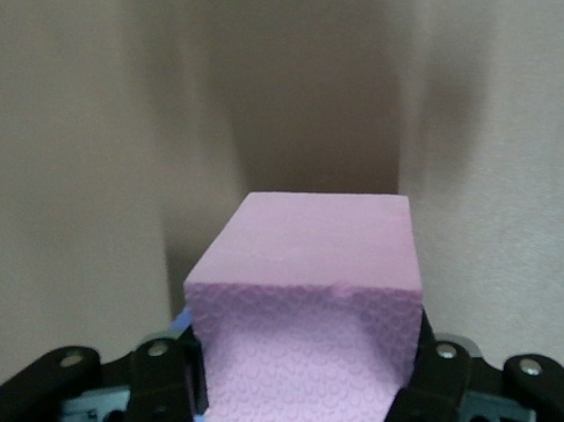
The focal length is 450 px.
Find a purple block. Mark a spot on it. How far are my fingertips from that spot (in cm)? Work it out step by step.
Where the fingertips would meet: pixel (318, 323), depth ≈ 16.4 cm
Purple block: pixel (303, 296), depth ≈ 11.0 cm
Ahead = object depth − fingertip depth = 11.0 − 16.4 = -5.4 cm
Right of the fingertips ≈ 0.0 cm
Down from the fingertips ≈ -2.7 cm
Straight-line distance = √(ahead² + right² + down²) = √((-5.4)² + 0.0² + (-2.7)²) = 6.0 cm
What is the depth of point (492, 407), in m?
0.103
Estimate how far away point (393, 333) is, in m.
0.111
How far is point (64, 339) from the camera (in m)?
0.250
